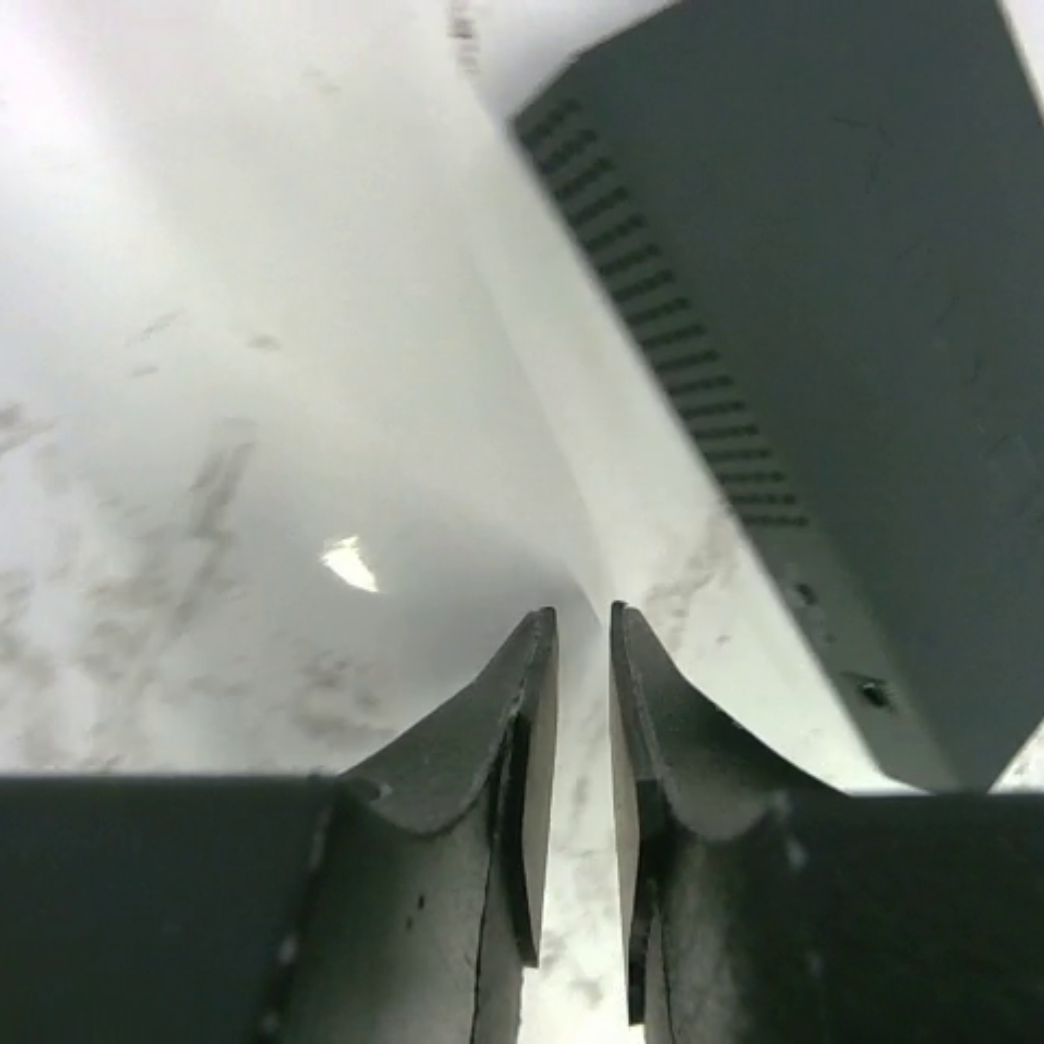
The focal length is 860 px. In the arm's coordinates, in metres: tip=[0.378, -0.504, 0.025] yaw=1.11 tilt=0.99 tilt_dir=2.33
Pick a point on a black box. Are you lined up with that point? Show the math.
Black box: at (816, 201)
Going straight down, the gripper lands at: (562, 628)
Error right in the image ~ 0.036 m
Error up in the image ~ 0.075 m
Image right, in the arm's axes = (cos(yaw), sin(yaw)) = (cos(1.11), sin(1.11)) = (0.445, 0.896)
Image up, in the arm's axes = (-sin(yaw), cos(yaw)) = (-0.896, 0.445)
Move = error right * image right + error up * image up = 0.036 * (0.445, 0.896) + 0.075 * (-0.896, 0.445) = (-0.051, 0.066) m
Goal = tip + move = (0.378, -0.504) + (-0.051, 0.066) = (0.327, -0.438) m
Distance to move = sqrt((-0.051)**2 + 0.066**2) = 0.083 m
Lined up (within 0.02 m)? 0.083 >= 0.02, so no
